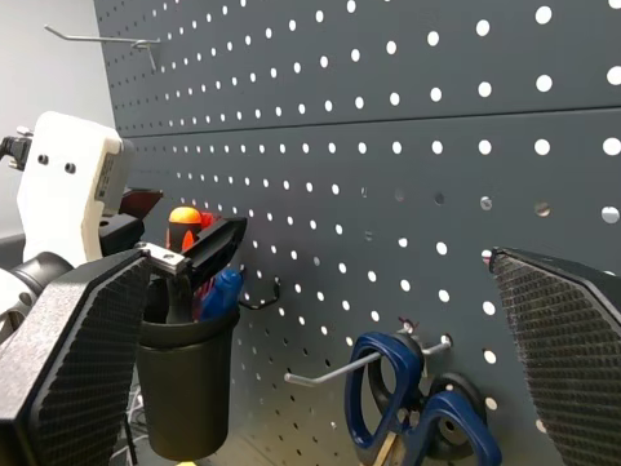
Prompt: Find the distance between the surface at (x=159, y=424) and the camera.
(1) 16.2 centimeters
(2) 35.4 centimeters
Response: 2

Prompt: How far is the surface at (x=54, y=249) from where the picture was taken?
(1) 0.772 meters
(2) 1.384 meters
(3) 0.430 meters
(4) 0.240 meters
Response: 4

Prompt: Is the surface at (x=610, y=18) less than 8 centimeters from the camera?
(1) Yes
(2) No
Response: 2

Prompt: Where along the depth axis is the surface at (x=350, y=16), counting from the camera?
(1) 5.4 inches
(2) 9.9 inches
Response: 2

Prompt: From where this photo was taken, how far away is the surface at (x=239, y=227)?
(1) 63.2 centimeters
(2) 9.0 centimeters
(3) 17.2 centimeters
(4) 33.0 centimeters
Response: 4

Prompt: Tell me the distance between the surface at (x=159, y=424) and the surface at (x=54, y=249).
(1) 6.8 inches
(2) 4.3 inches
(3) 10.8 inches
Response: 1

